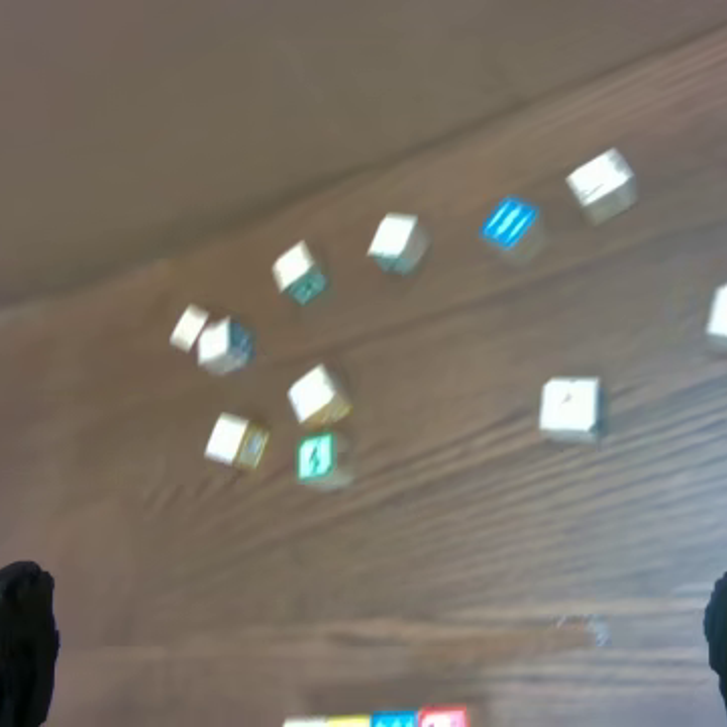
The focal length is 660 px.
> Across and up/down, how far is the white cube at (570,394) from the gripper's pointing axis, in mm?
right by 103 mm and down by 110 mm
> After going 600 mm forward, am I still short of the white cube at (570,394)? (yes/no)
no
